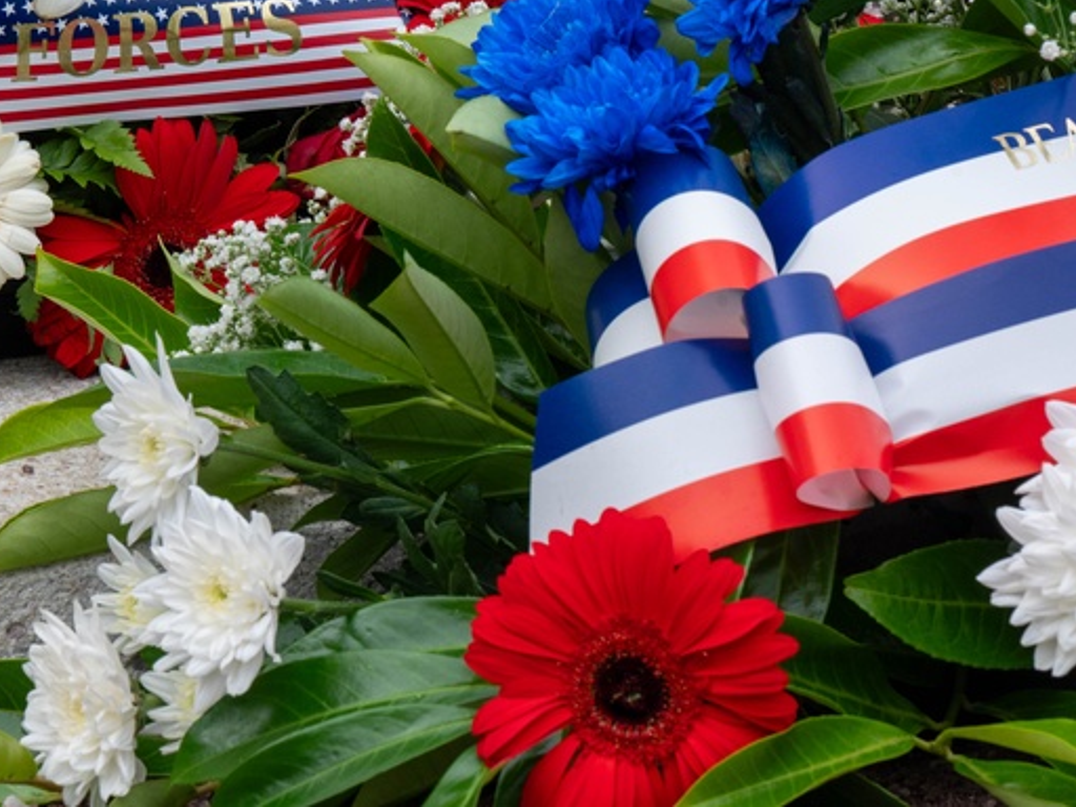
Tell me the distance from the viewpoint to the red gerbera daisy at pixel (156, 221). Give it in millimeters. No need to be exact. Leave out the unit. 1350
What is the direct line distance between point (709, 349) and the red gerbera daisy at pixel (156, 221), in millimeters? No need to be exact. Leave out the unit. 377
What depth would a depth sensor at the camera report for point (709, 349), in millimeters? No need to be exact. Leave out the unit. 1025
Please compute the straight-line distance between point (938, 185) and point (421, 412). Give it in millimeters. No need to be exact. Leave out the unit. 200
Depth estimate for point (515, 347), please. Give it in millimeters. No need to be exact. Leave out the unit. 1132
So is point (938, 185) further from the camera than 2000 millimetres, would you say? no
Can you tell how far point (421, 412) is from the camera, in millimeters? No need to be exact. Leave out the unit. 1108
